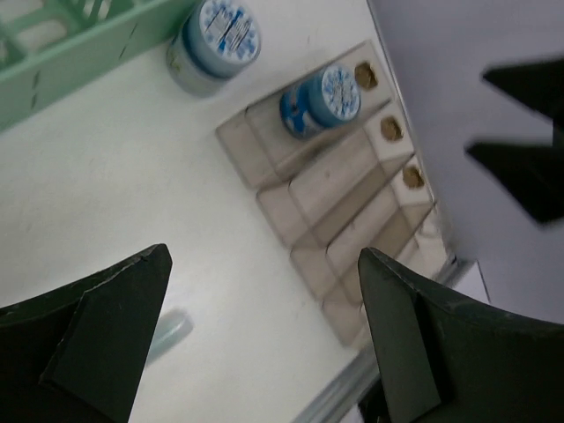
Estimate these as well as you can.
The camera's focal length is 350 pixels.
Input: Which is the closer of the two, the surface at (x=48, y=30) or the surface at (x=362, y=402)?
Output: The surface at (x=48, y=30)
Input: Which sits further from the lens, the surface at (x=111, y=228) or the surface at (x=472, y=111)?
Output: The surface at (x=472, y=111)
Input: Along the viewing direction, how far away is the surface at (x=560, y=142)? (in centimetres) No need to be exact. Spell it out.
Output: Twenty-eight centimetres
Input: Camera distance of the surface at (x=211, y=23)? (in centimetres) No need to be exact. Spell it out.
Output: Twenty-eight centimetres
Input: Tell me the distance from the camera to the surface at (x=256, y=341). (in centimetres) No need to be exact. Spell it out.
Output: Thirty-six centimetres
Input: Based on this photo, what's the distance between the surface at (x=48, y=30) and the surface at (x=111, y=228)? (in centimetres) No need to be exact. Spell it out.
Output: Seventeen centimetres
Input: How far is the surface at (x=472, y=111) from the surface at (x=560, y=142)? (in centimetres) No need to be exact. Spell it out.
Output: Thirty-two centimetres
